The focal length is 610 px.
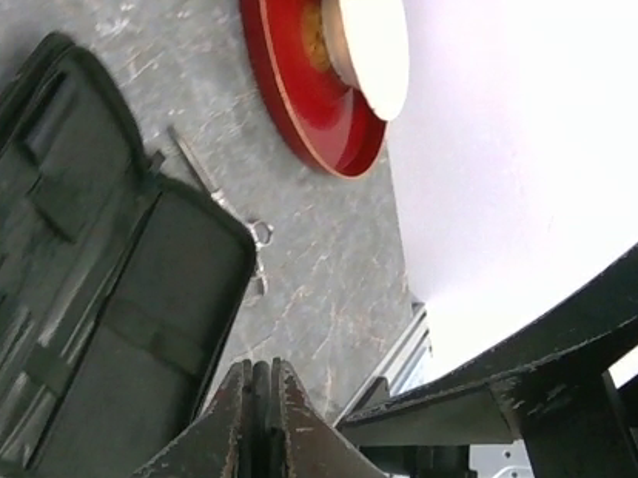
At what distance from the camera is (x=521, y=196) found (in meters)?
0.831

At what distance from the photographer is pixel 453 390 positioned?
201mm

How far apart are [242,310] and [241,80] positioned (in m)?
0.196

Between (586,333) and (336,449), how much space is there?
126 millimetres

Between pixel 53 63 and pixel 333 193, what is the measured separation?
39.9cm

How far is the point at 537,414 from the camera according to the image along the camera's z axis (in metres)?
0.217

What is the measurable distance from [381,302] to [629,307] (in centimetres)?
60.9

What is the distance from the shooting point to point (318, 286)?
0.629 m

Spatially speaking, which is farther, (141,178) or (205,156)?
(205,156)

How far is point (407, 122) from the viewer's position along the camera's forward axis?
856mm

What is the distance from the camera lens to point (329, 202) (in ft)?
2.179

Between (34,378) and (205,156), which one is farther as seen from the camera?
(205,156)

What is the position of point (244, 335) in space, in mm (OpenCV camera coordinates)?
(-63, 81, 503)

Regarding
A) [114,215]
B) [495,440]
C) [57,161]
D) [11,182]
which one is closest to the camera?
[495,440]

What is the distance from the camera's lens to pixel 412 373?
34.17 inches

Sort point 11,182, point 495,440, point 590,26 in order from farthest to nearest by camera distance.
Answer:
1. point 590,26
2. point 11,182
3. point 495,440

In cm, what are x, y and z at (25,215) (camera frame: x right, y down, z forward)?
(-15.3, -1.3, 30.5)

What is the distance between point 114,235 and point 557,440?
270 millimetres

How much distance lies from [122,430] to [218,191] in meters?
0.208

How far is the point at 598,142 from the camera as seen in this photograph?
0.777 metres

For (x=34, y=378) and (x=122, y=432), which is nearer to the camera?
(x=34, y=378)

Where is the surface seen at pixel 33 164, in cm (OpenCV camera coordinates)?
(-14.9, -3.9, 30.8)

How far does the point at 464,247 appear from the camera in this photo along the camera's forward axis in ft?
2.892
